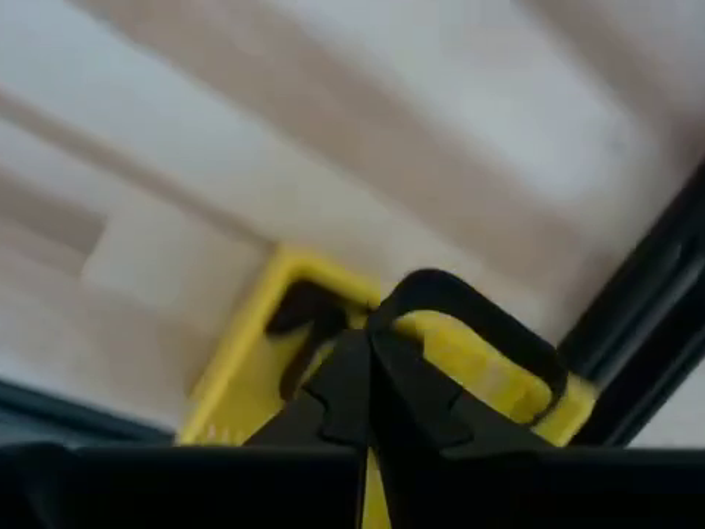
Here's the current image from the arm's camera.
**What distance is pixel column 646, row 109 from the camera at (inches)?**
9.0 in

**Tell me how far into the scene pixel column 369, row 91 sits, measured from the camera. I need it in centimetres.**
18.5 cm

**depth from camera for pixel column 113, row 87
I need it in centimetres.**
15.6 cm

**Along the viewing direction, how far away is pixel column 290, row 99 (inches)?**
7.0 in

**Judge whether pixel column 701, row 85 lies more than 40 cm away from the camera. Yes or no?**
No

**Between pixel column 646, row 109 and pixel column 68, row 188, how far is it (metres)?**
0.249 m

